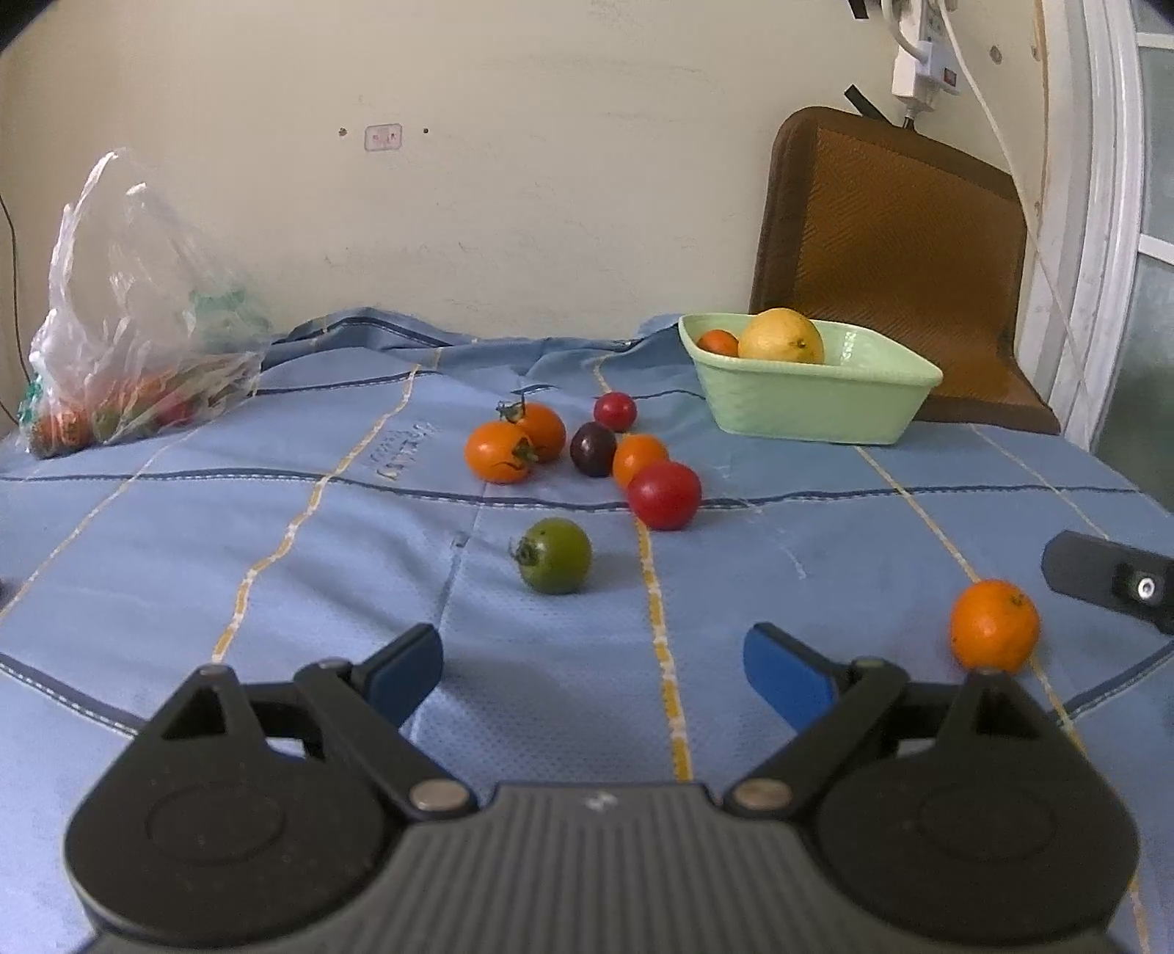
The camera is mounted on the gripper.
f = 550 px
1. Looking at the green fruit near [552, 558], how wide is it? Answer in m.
0.026
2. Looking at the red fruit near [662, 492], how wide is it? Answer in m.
0.030
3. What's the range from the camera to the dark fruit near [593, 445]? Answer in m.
0.269
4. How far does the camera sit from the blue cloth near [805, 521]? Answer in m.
0.246
